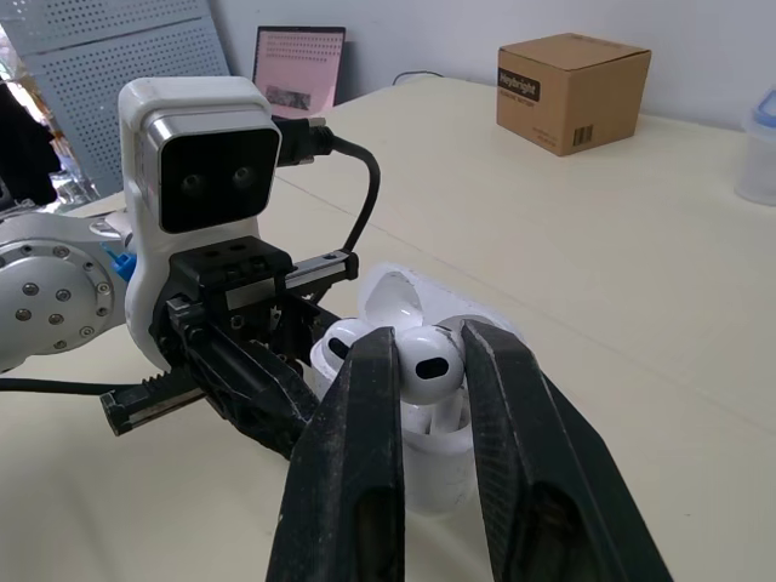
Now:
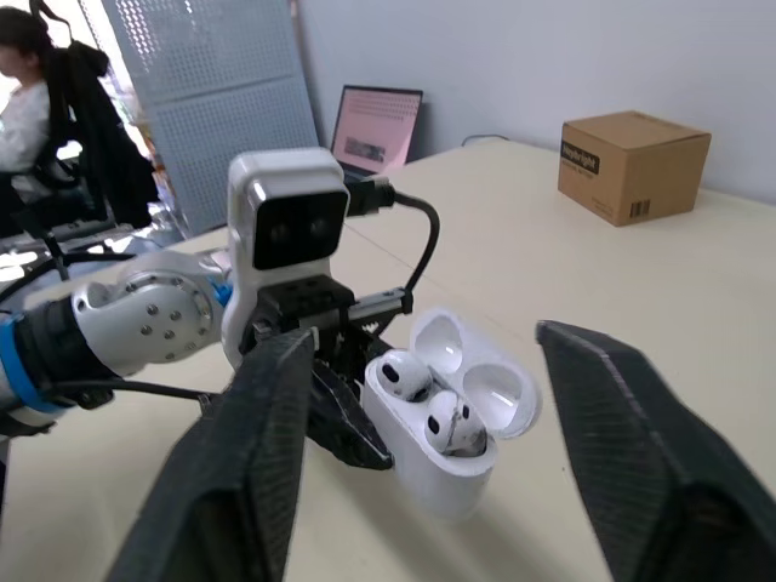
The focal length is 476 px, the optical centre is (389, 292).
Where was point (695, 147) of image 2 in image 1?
[635, 65]
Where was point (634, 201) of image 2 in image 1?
[577, 128]
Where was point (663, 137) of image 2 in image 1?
[604, 57]
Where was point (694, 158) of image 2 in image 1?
[635, 78]
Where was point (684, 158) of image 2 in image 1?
[625, 78]
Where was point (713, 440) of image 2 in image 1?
on the gripper
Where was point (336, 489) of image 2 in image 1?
hidden
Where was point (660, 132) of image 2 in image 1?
[600, 52]
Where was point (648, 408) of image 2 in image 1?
on the gripper
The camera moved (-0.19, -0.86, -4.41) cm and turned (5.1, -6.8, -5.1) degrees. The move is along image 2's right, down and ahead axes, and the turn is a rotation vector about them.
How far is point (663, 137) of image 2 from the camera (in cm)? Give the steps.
In image 1: (604, 57)
Lens distortion: small
Without the rotation = (604, 57) rotated by (-5.1, 6.8, 5.1) degrees = (685, 117)
Parallax in x = 685 − 663 = 22 px
Pixels from centre = 685 − 389 = 296 px
Depth = (focal length × move right − pixels from centre × move ahead) ÷ parallax = (476 × (-0.19) − 296 × (-4.41)) ÷ 22 = (-90.44 − (-1305.36)) ÷ 22 = 1214.92 ÷ 22 = 55.2 cm
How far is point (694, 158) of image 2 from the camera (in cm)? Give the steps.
In image 1: (635, 78)
Lens distortion: small
Without the rotation = (635, 78) rotated by (-5.1, 6.8, 5.1) degrees = (719, 139)
Parallax in x = 719 − 694 = 25 px
Pixels from centre = 719 − 389 = 330 px
Depth = (focal length × move right − pixels from centre × move ahead) ÷ parallax = (476 × (-0.19) − 330 × (-4.41)) ÷ 25 = (-90.44 − (-1455.3)) ÷ 25 = 1364.86 ÷ 25 = 54.6 cm
